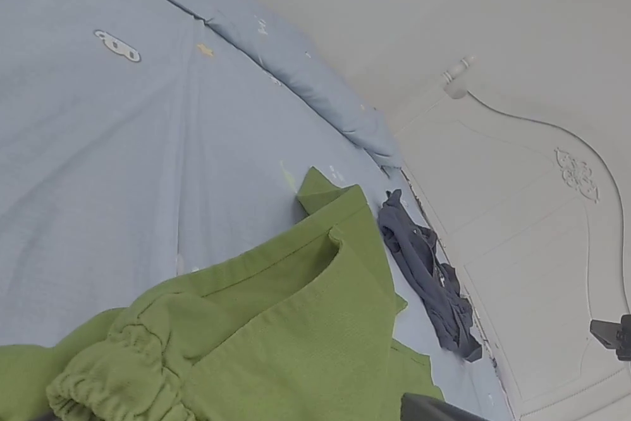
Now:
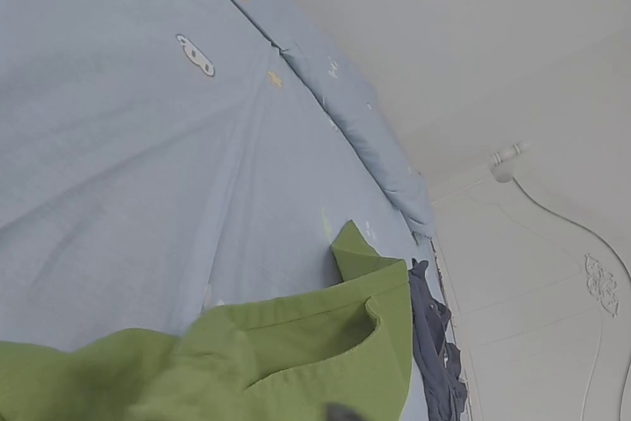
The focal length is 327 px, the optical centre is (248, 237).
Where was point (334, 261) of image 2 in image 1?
[301, 208]
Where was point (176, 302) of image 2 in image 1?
[150, 278]
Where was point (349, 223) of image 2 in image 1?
[311, 170]
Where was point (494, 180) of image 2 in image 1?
[449, 98]
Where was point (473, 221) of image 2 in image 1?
[438, 143]
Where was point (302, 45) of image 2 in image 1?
[225, 11]
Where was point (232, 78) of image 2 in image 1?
[159, 58]
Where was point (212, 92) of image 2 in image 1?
[142, 76]
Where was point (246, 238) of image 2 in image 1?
[207, 204]
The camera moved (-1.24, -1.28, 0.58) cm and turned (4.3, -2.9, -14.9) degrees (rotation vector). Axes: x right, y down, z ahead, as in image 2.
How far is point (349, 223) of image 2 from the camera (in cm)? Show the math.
In image 1: (311, 170)
Lens distortion: small
With the camera's turn undone = (311, 170) rotated by (-4.3, 2.9, 14.9) degrees = (339, 215)
Shift in x = 339 - 349 = -10 px
Pixels from centre = 339 - 248 = 91 px
Depth = (focal length × move right - pixels from centre × move ahead) / shift = (327 × (-1.24) - 91 × 0.58) / (-10) = (-405.48 - 52.78) / (-10) = -458.26 / (-10) = 45.8 cm
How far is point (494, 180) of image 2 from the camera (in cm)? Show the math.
In image 1: (449, 98)
Lens distortion: too large to triangulate
Estimated depth ≈ 119.5 cm
